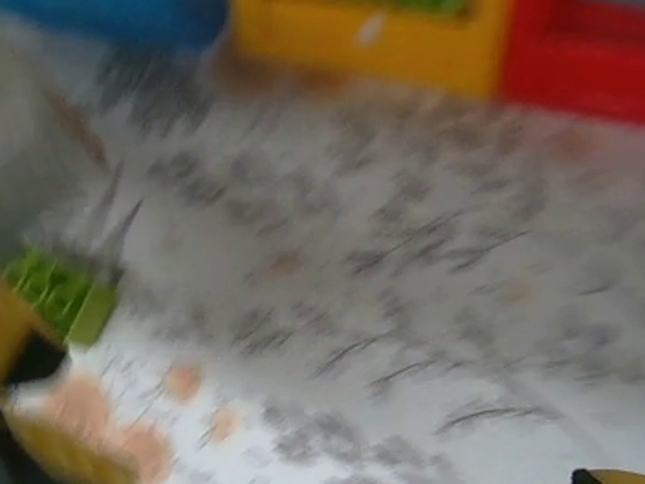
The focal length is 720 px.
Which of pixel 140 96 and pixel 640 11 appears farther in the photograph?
pixel 140 96

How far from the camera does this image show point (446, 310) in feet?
0.968

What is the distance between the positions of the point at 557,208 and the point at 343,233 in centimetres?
8.9

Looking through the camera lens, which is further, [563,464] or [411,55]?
[411,55]

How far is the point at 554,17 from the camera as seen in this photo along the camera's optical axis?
0.317 meters

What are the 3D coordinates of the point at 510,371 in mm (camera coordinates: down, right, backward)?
(50, 71, -281)

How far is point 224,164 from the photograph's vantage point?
0.347m

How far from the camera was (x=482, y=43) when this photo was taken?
27.8 cm

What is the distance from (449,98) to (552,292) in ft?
0.321

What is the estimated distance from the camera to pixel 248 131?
0.349 metres

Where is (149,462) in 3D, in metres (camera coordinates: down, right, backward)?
(0.097, -0.076, -0.308)

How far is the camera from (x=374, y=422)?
0.945 feet

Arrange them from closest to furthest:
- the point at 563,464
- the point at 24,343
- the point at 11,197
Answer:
the point at 11,197 < the point at 24,343 < the point at 563,464

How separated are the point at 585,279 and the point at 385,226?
82 mm

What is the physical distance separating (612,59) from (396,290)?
0.119m

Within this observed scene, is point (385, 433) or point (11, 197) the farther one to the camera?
point (385, 433)

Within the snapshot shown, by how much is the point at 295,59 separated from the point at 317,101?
28 millimetres

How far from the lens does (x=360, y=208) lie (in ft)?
1.049

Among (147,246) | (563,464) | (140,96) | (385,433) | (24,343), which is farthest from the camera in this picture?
(140,96)

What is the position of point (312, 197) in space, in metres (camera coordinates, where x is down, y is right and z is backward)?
(-0.020, -0.005, -0.328)

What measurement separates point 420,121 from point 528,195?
5.9 centimetres

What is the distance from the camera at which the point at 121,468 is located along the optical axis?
18.5 cm

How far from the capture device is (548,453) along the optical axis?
0.268 metres
